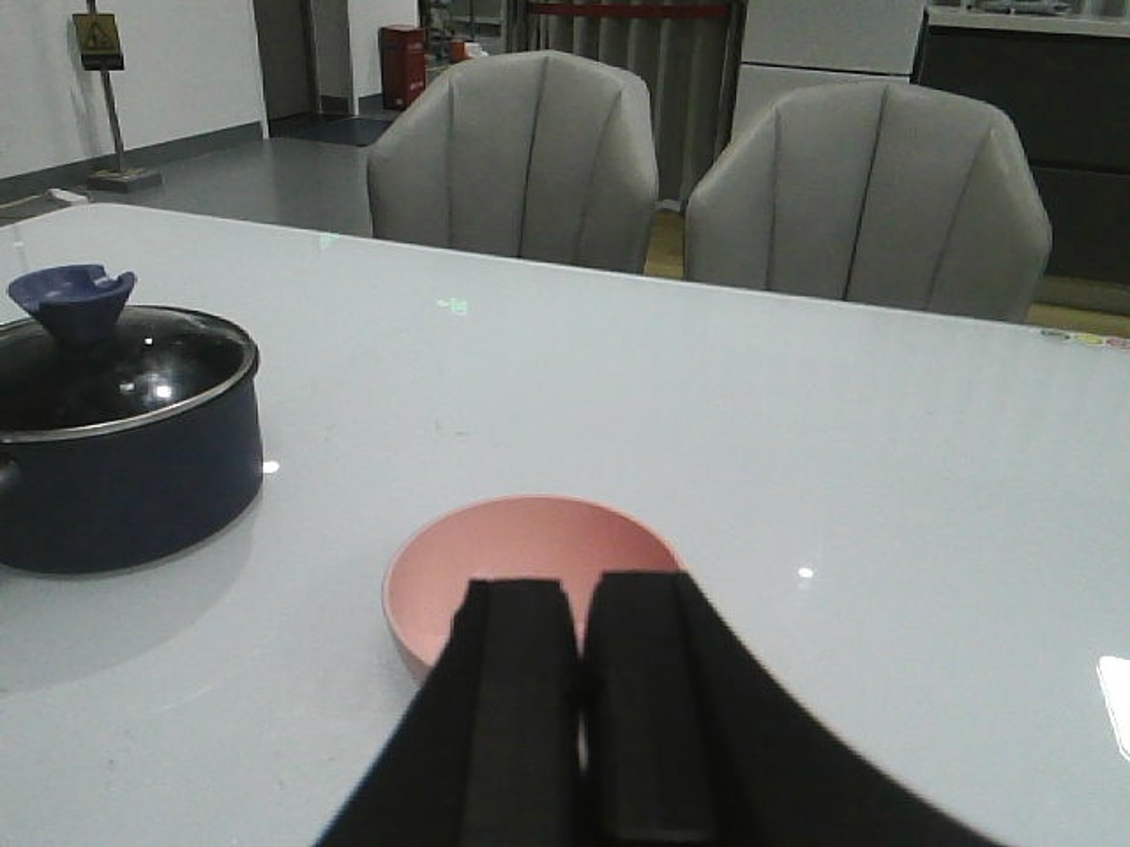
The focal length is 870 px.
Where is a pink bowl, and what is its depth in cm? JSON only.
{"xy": [539, 537], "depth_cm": 44.9}
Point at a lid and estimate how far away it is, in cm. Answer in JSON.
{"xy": [163, 360], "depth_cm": 48.7}
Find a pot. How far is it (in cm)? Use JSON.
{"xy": [131, 445], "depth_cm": 43.7}
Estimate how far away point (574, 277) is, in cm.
94.5
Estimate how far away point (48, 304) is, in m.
0.451
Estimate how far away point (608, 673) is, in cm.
9.4
